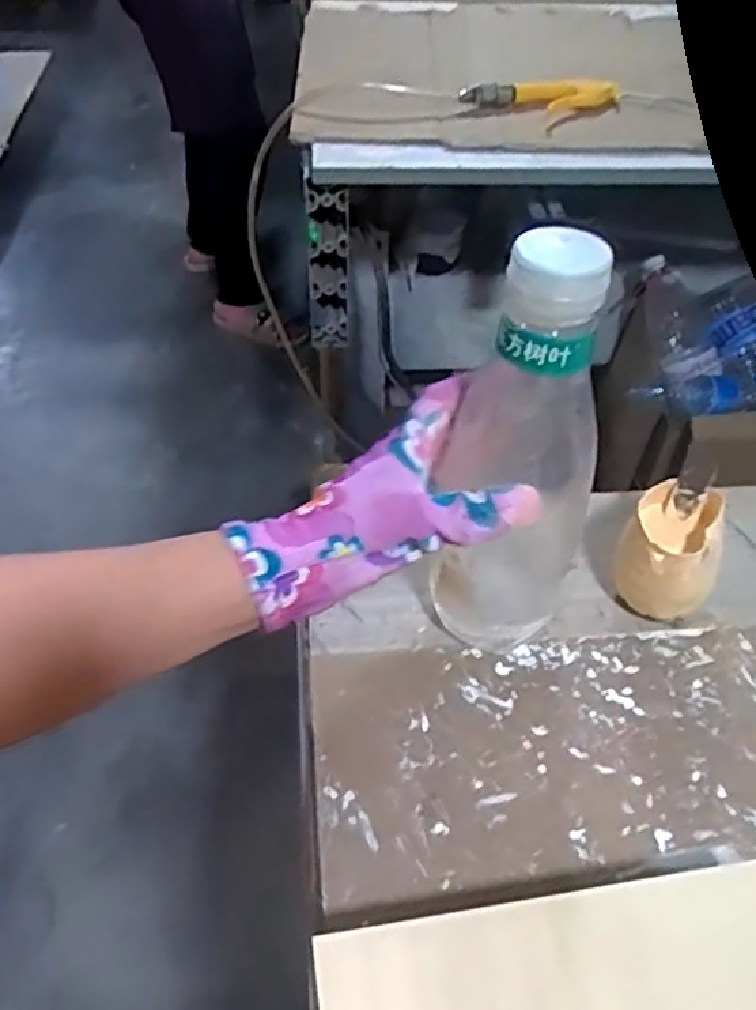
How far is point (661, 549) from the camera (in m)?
0.44
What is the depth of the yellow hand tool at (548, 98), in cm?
95.7
